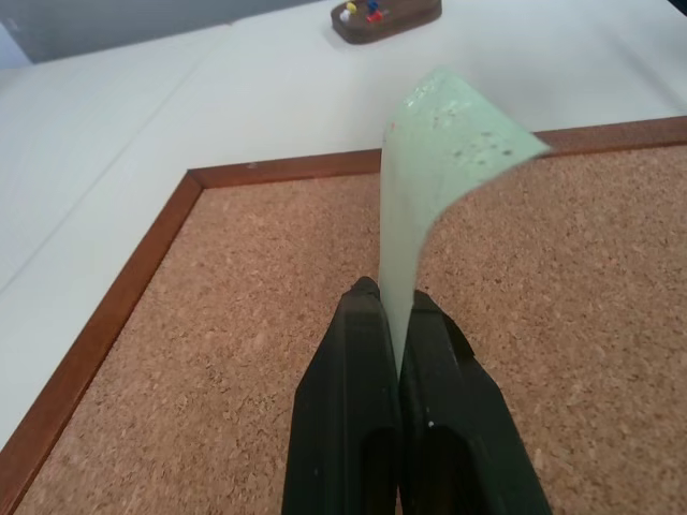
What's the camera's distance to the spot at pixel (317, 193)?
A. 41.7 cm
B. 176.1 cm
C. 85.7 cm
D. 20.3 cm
D. 20.3 cm
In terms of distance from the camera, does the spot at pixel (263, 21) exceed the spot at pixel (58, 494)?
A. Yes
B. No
A. Yes
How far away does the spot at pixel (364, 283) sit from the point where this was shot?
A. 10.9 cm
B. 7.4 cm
A. 10.9 cm
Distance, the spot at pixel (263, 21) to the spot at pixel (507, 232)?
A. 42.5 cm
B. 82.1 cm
A. 42.5 cm
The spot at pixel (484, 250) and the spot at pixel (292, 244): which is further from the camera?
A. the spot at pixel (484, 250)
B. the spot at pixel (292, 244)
B. the spot at pixel (292, 244)
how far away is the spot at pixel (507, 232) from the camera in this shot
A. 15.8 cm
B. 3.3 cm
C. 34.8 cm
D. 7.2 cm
A. 15.8 cm
